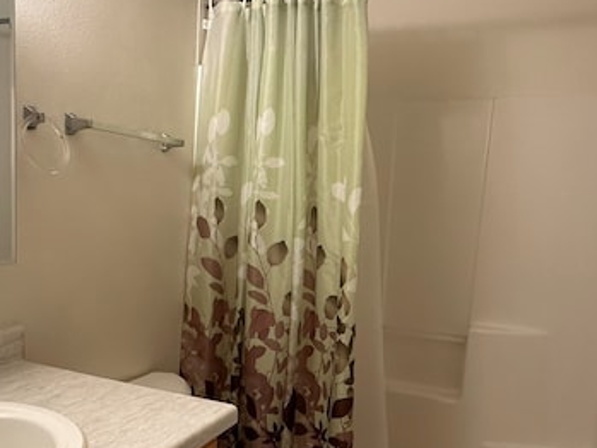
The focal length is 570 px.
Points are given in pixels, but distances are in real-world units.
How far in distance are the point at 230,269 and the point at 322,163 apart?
0.50m

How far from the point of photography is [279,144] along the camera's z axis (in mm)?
1887

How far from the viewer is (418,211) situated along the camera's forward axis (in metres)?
2.66

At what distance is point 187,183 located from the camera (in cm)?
206

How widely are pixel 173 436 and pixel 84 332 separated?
29.1 inches

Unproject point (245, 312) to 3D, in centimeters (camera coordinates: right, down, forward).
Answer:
(-19, 31, 192)

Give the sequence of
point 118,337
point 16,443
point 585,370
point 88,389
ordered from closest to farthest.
point 16,443, point 88,389, point 118,337, point 585,370

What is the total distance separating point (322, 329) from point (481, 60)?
1456 mm

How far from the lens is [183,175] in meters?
2.04

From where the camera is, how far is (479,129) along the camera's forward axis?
2.57 metres

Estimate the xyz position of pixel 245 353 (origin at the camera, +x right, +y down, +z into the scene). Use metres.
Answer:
(-0.18, 0.45, 1.90)

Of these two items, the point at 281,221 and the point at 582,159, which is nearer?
the point at 281,221

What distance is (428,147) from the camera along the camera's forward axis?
2.65 meters

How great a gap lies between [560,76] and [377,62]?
77 cm

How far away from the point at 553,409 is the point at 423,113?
1396mm

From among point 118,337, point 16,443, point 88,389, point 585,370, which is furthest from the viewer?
point 585,370

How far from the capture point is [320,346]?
72.5 inches

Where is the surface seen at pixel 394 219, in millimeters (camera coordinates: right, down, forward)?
(442, -11, 2699)

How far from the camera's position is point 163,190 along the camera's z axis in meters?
1.92

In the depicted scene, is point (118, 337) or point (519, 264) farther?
point (519, 264)

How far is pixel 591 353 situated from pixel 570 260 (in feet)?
1.28

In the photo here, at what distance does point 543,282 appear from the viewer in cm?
246
